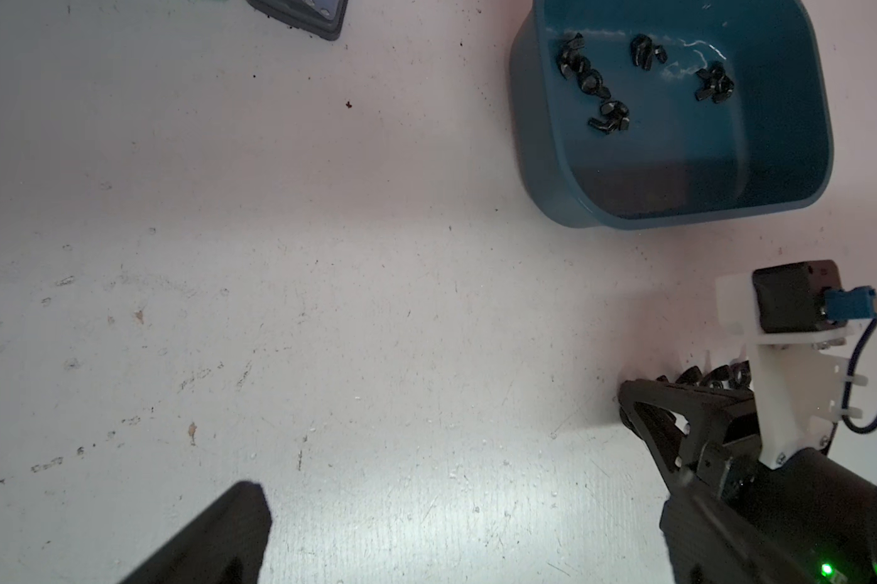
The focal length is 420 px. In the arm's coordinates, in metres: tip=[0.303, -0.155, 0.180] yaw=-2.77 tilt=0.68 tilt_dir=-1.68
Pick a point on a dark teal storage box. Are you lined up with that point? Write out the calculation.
Dark teal storage box: at (703, 161)
Where the gripper would land if lowered vertically: (366, 395)
Offset right in the picture ≈ 0.276 m
Offset up in the picture ≈ 0.167 m
Picture right, in the arm's axes = (cos(yaw), sin(yaw)) = (cos(-2.77), sin(-2.77)) = (-0.932, -0.363)
Picture up, in the arm's axes = (-sin(yaw), cos(yaw)) = (0.363, -0.932)
Move = offset right × picture right + offset up × picture up = 0.276 × (-0.932, -0.363) + 0.167 × (0.363, -0.932) = (-0.197, -0.256) m
Target = tip + move = (0.303, -0.155) + (-0.197, -0.256) = (0.106, -0.411) m
Length of the move = √((-0.197)² + (-0.256)²) = 0.323 m
Lined up (within 0.02 m)? 0.323 ≥ 0.02, so no
